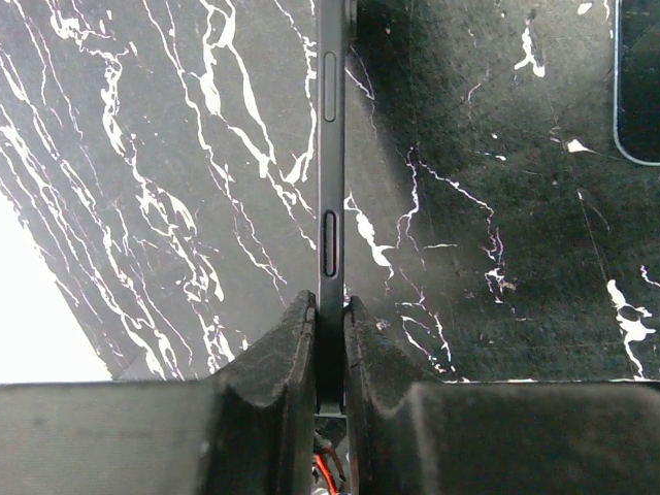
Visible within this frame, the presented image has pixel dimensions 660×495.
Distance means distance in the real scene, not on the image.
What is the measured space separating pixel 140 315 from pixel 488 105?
1.123ft

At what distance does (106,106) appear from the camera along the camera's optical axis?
29.7 centimetres

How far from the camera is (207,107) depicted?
0.803ft

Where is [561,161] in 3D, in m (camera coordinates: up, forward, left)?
(0.031, 0.156, -0.082)

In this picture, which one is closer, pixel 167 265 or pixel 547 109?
pixel 547 109

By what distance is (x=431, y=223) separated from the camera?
19.6 cm

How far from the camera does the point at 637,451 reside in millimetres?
31

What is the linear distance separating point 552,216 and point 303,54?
0.125 metres

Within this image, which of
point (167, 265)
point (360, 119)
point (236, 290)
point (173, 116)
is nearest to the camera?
point (360, 119)

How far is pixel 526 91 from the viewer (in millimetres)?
154

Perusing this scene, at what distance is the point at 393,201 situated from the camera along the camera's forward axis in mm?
202

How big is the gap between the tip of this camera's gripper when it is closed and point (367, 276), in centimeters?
8.2

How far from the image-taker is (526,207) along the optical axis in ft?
0.557

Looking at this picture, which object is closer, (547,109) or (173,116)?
(547,109)

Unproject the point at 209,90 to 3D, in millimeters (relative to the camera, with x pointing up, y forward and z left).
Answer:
(84, 238, 64)

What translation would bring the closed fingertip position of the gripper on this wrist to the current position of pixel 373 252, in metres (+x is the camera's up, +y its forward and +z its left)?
(0.017, 0.071, -0.022)

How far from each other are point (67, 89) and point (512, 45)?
29.9 cm

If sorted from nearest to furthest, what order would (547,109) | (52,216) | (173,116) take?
(547,109) < (173,116) < (52,216)

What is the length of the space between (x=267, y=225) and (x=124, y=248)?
0.169 m

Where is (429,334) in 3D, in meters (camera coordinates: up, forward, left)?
(-0.044, 0.222, -0.050)

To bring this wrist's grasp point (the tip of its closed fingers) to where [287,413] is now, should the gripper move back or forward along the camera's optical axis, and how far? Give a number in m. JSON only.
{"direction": "back", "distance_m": 0.079}

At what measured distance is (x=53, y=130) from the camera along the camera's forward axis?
348 mm

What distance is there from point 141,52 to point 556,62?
0.220 meters

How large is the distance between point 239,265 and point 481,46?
18.8 centimetres

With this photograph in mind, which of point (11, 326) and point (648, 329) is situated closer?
point (648, 329)

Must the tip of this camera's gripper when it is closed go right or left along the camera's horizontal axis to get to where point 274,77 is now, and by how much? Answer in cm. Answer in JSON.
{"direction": "left", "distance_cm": 2.6}

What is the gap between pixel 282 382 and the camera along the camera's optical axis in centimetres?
7.8
